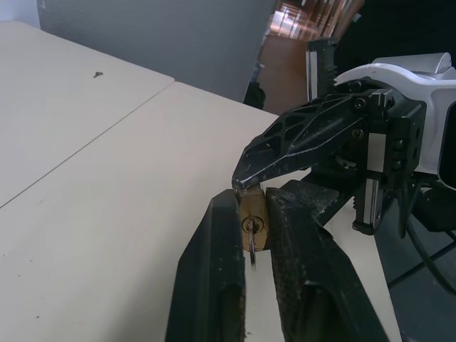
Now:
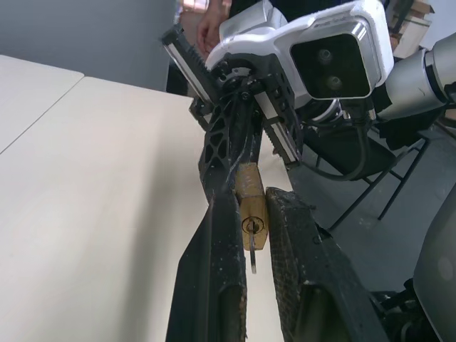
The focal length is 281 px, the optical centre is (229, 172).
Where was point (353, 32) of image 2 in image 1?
out of view
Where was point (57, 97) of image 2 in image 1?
[149, 97]
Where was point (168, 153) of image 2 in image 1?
hidden
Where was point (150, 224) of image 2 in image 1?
hidden
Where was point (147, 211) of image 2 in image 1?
hidden
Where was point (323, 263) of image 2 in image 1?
on the gripper
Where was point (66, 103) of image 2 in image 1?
[156, 104]
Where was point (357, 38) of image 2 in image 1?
out of view
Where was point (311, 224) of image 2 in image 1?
on the gripper
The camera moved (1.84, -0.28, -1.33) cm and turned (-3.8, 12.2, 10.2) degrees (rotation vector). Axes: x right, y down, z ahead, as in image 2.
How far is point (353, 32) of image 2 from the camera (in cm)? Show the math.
Same point in image 1: out of view, so can't triangulate
Depth ≈ 12.7 cm
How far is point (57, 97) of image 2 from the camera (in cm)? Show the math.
Same point in image 1: (149, 97)
Lens distortion: small
Corrected for the turn = (149, 97) rotated by (3.8, -12.2, -10.2) degrees = (61, 91)
Parallax in y = 91 − 97 = -6 px, too small to triangulate
Depth ≈ 43.7 cm
